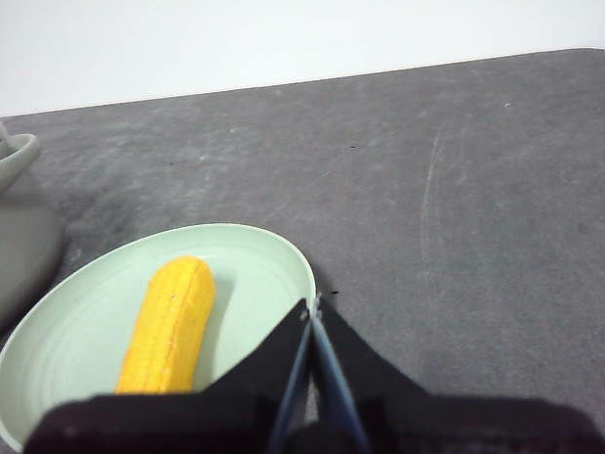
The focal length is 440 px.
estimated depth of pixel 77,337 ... 31 cm
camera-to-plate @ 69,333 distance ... 31 cm
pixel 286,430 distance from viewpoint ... 8 cm
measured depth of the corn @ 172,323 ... 25 cm
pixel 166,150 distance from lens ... 59 cm
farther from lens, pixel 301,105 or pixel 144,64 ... pixel 144,64
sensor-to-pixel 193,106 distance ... 73 cm
